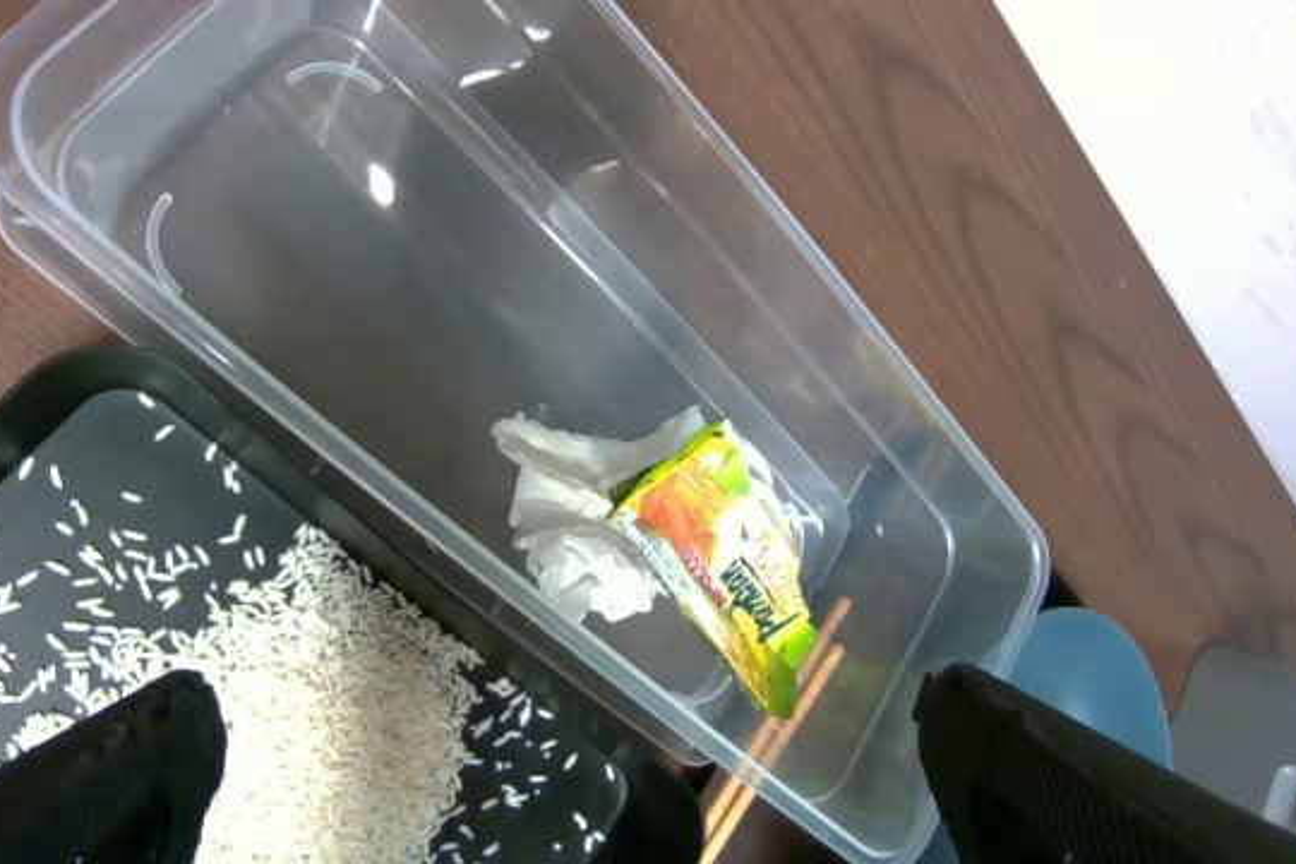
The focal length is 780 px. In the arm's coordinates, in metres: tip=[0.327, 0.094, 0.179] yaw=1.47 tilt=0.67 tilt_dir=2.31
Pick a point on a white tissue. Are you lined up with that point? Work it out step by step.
White tissue: at (594, 579)
Going straight down, the gripper lands at: (300, 544)
Offset right in the picture ≈ 0.090 m
Offset up in the picture ≈ -0.011 m
Picture right, in the arm's axes = (cos(yaw), sin(yaw)) = (cos(1.47), sin(1.47)) = (0.101, 0.995)
Picture up, in the arm's axes = (-sin(yaw), cos(yaw)) = (-0.995, 0.101)
Move = offset right * picture right + offset up * picture up = 0.090 * (0.101, 0.995) + (-0.011) * (-0.995, 0.101) = (0.020, 0.088) m
Goal = tip + move = (0.327, 0.094) + (0.020, 0.088) = (0.347, 0.182) m
Distance to move = sqrt(0.020^2 + 0.088^2) = 0.090 m
Lined up (within 0.02 m)? 0.090 >= 0.02, so no
